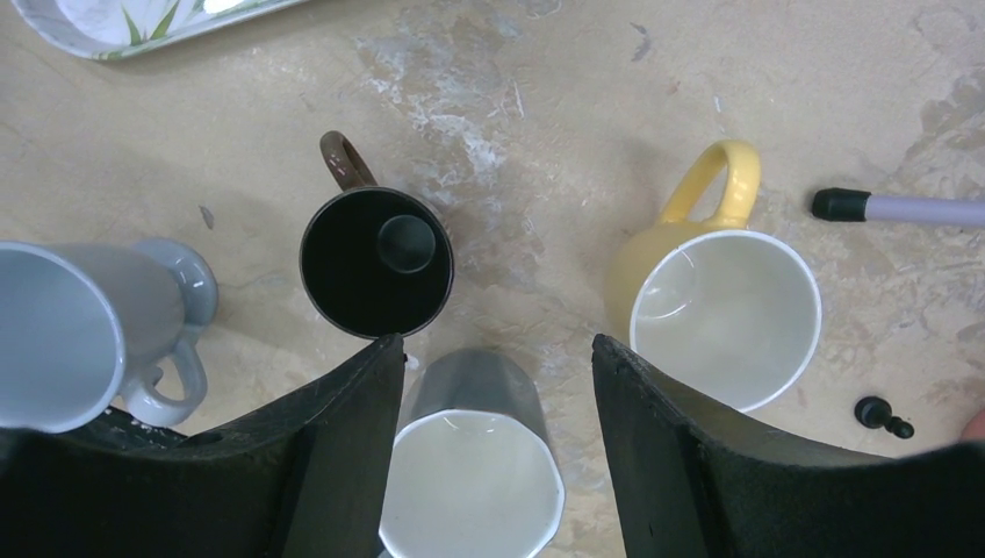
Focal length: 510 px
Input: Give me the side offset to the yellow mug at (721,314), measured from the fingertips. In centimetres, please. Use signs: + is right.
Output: 12.0
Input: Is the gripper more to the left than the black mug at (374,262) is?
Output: no
